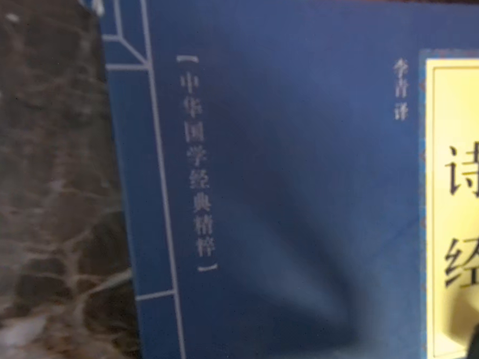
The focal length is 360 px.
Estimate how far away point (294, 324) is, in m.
0.100
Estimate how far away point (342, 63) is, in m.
0.096
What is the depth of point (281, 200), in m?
0.095
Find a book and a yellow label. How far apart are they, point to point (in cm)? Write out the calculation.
Book: pixel (328, 131), depth ≈ 9.7 cm
Yellow label: pixel (467, 84), depth ≈ 11.0 cm
Gap across the image ≈ 4.7 cm
Depth gap = 11.0 − 9.7 = 1.3 cm
Distance = √(gap across the image² + depth gap²) = √(4.7² + 1.3²) = 4.9 cm
